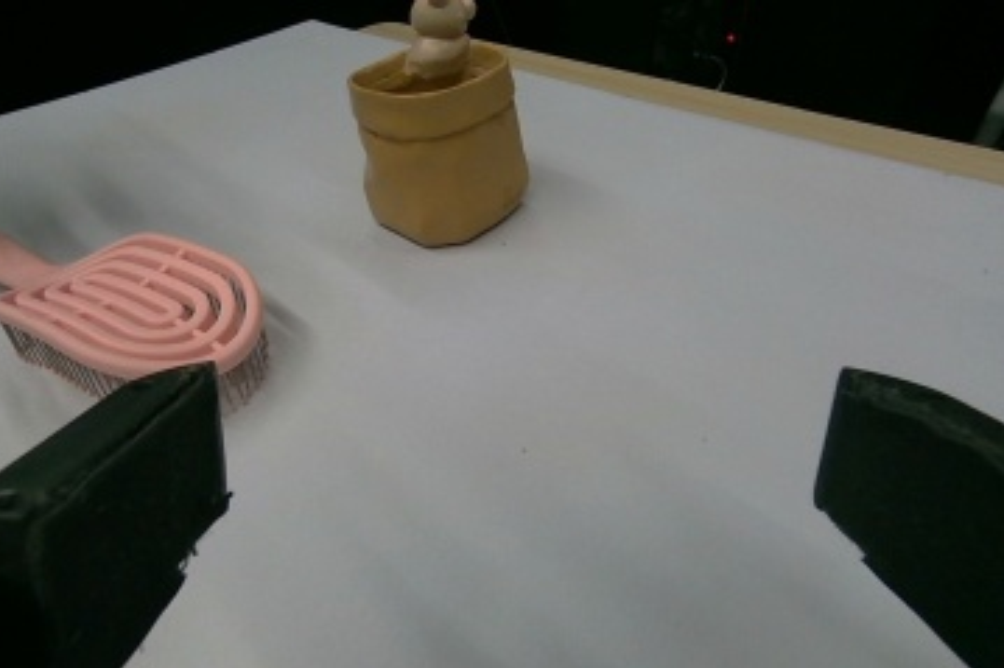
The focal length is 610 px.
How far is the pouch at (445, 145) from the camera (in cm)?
29.3
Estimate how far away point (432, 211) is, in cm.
28.8
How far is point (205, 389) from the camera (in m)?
0.078
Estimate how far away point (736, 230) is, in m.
0.294
